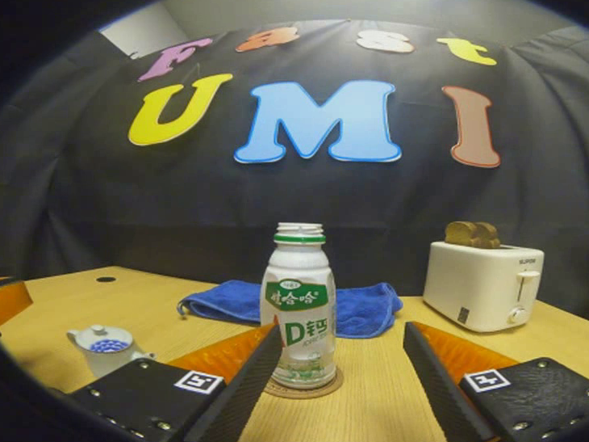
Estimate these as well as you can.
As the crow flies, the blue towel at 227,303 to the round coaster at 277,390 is 21.5 centimeters.
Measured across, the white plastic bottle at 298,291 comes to 5.9 centimeters.
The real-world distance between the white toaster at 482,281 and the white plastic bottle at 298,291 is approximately 27.8 centimeters.
